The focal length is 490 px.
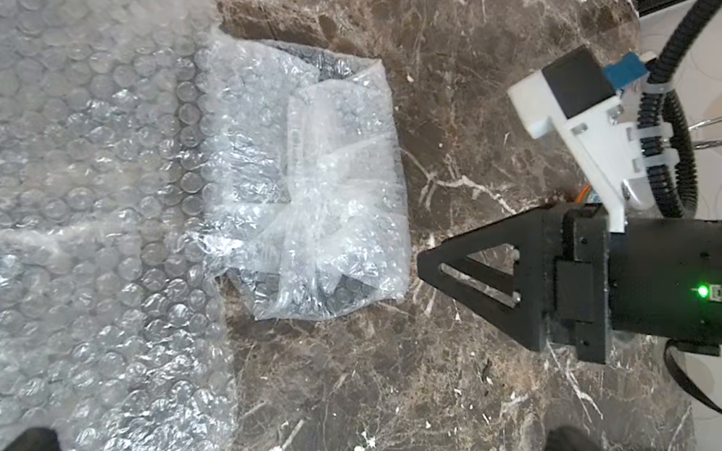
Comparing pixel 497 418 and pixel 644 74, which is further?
pixel 497 418

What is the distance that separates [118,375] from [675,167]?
0.311m

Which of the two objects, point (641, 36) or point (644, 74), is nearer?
point (644, 74)

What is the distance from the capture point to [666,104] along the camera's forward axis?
0.908 feet

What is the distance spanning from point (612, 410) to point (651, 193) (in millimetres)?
366

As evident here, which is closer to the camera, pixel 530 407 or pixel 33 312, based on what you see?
pixel 33 312

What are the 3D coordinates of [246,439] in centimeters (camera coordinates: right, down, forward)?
(-6.3, 10.5, 26.3)

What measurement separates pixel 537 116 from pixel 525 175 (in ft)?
0.744

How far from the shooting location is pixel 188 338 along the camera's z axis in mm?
242

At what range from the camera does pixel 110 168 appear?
214mm

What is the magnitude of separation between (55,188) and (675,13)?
921 mm

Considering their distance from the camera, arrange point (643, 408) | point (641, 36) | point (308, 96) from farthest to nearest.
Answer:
point (641, 36), point (643, 408), point (308, 96)

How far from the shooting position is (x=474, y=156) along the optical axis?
1.430 ft

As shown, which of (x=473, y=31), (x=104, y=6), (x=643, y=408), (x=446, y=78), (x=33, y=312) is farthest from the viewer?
(x=643, y=408)

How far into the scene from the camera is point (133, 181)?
221 mm

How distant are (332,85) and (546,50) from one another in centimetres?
36.1

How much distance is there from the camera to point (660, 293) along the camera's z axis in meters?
0.253

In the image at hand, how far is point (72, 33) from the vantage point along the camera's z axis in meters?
0.205

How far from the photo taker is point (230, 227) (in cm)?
24.1

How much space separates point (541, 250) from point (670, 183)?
7.7 centimetres

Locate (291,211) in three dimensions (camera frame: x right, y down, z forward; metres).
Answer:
(-0.039, -0.008, 0.261)

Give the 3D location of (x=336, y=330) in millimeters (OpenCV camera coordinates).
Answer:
(-18, 61, 313)

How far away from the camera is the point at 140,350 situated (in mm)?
225
